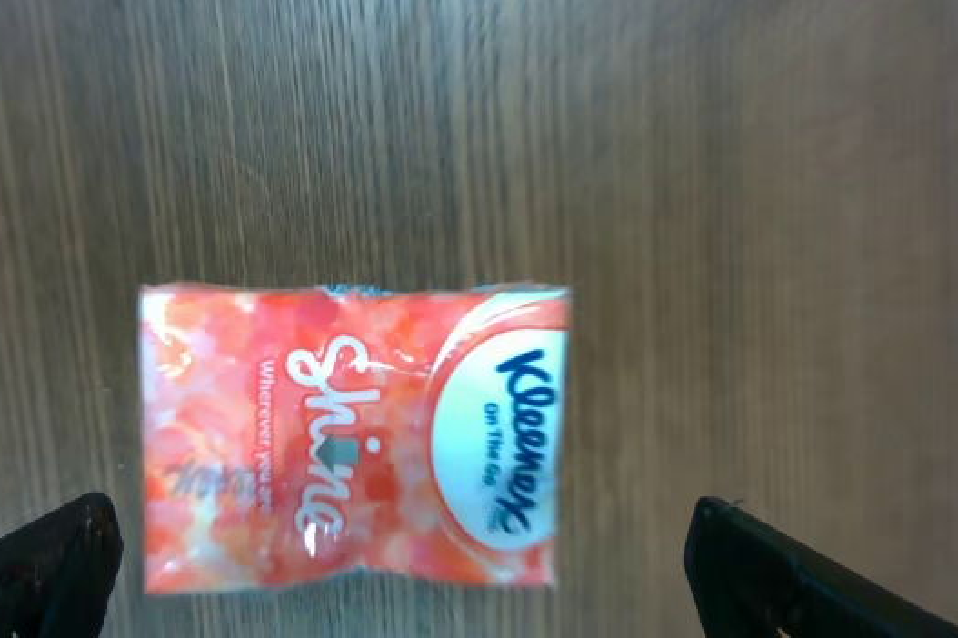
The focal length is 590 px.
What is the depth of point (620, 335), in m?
0.129
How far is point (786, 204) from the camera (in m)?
0.127
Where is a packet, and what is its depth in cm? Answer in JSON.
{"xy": [355, 409], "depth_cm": 9.4}
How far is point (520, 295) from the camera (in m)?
0.098
